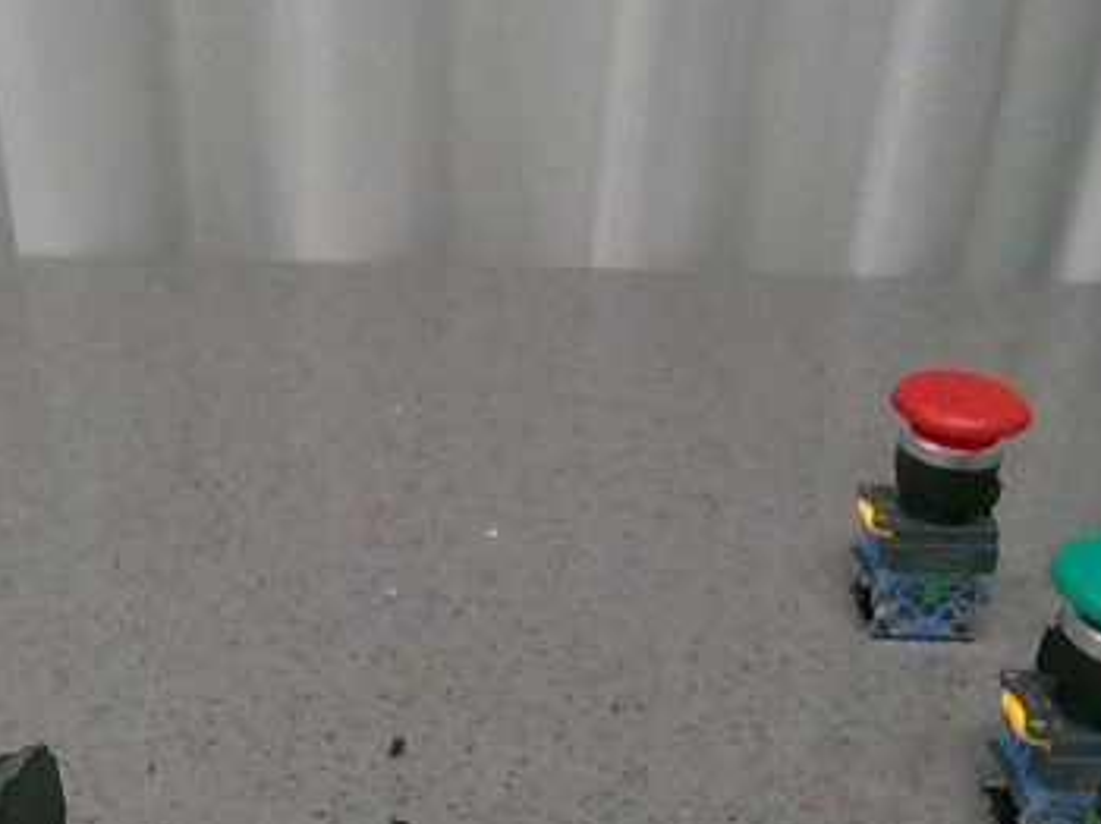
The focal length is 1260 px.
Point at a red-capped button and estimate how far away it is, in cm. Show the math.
Position in the image: (954, 407)
Opposite edges: (894, 387), (1022, 430)
Apparent size = sqrt((1022 - 894)^2 + (430 - 387)^2) = 135 px
Physical size ≈ 3.7 cm
Distance = focal length * physical size / apparent size = 1260 * 3.7 / 135 = 34.5 cm
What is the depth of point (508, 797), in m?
0.32
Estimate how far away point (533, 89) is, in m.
0.66
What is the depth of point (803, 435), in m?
0.51
